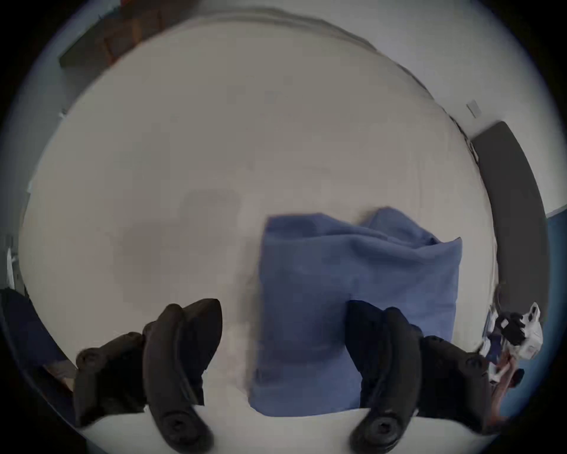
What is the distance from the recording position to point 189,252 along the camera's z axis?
5.11 inches

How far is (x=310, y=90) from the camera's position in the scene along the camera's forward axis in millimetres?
199

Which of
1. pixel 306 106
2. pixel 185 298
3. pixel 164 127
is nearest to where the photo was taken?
pixel 185 298

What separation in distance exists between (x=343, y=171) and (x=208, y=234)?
15.4cm

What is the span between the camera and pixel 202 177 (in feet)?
0.468

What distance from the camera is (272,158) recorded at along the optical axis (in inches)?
6.30

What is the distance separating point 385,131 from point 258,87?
0.209 metres

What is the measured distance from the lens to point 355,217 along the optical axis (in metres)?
0.167

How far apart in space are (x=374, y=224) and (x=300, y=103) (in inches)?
7.24

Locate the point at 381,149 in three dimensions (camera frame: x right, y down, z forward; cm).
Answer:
(14.1, -11.3, 20.0)

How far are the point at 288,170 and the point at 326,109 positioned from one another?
0.126 metres

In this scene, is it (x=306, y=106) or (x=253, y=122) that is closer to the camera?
(x=253, y=122)

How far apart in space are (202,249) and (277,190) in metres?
0.086

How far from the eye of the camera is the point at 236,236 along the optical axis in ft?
0.462

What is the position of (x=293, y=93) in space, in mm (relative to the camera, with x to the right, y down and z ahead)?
(14, -190, 189)

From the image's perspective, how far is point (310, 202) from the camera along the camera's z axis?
158 millimetres

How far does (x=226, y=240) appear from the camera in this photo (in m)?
0.138

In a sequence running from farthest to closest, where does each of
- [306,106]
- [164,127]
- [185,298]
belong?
[306,106]
[164,127]
[185,298]

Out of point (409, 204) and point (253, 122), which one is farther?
point (409, 204)

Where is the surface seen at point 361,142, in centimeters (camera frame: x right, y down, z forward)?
(10.4, -11.4, 19.3)

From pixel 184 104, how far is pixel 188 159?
0.326 ft

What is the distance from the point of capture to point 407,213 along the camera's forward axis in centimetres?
18.6

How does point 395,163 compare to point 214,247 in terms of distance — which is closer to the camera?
point 214,247
